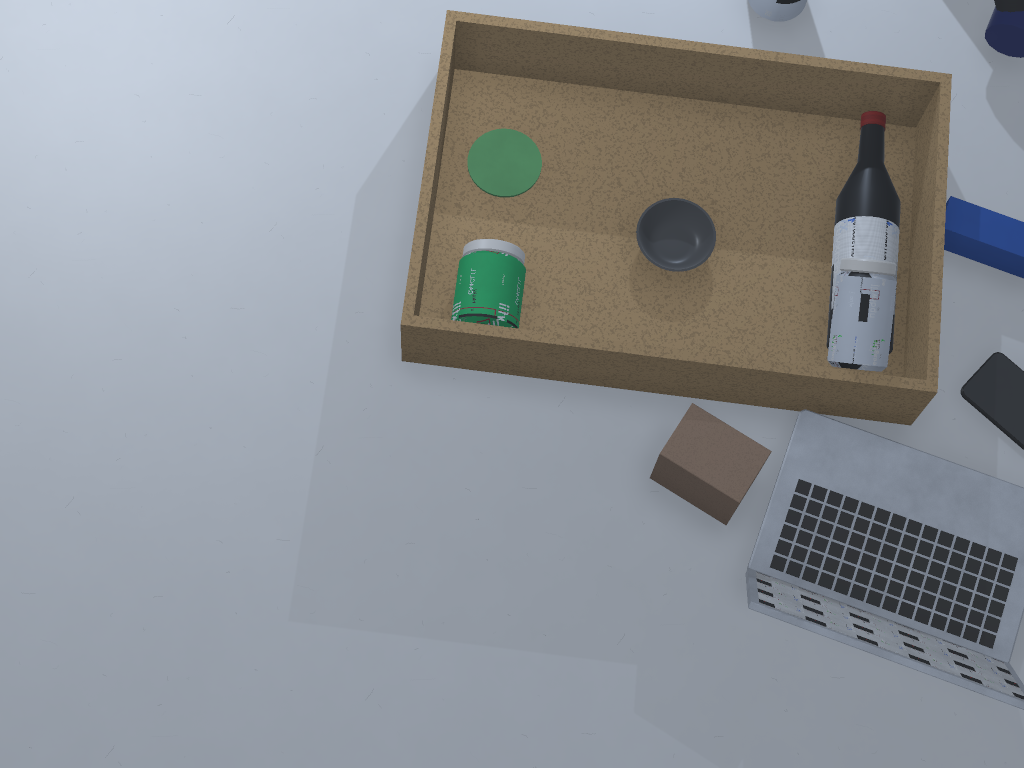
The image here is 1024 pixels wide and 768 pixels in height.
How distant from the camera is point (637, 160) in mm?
2293

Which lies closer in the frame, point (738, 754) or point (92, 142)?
point (738, 754)

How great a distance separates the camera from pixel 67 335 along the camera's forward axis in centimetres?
218.9

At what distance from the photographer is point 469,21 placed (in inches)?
87.10

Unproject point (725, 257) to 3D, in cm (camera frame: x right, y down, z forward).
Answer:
(25.6, -15.2, 225.6)

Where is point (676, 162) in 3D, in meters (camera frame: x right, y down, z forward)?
(0.201, -0.270, 2.294)

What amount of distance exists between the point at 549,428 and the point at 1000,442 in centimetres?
52.8

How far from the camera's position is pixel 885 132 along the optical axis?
2321 millimetres

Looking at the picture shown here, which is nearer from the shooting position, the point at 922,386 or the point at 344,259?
the point at 922,386

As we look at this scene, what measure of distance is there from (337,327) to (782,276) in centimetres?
53.4

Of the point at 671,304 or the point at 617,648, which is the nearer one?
the point at 617,648

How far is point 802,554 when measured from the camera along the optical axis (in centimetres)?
213.0

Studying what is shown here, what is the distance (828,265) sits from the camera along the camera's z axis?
7.411 ft

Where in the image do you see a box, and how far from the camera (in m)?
(709, 463), 2.071 m

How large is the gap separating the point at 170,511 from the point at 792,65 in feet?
2.918

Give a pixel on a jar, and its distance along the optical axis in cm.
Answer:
(862, 314), 208.3 cm

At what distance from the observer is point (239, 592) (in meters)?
2.099

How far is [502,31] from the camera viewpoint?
2223mm

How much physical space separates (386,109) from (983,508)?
856mm
